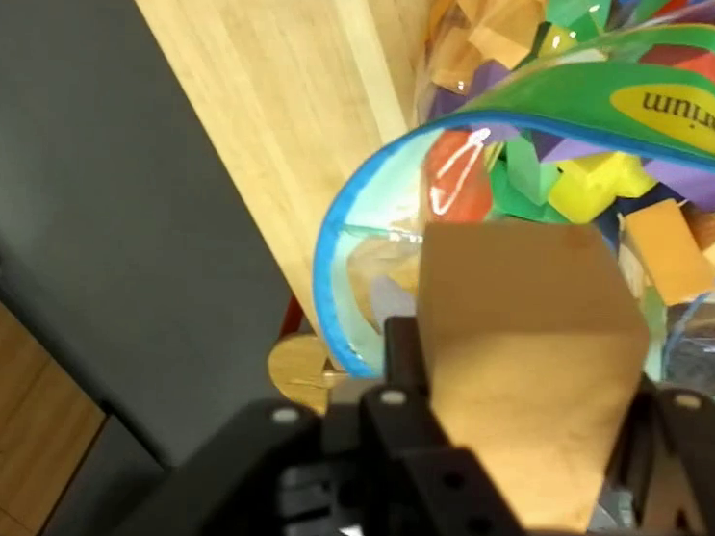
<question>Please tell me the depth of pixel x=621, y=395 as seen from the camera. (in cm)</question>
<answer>Around 13.0 cm.</answer>
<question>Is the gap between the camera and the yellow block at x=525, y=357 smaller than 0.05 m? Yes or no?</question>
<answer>No.</answer>
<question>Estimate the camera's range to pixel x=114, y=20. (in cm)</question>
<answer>Around 190.8 cm.</answer>
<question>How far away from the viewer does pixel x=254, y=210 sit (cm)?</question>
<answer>Around 77.2 cm.</answer>
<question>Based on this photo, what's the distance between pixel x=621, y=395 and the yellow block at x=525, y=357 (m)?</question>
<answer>Around 0.027 m.</answer>
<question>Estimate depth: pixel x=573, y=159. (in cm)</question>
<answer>Around 49.9 cm.</answer>
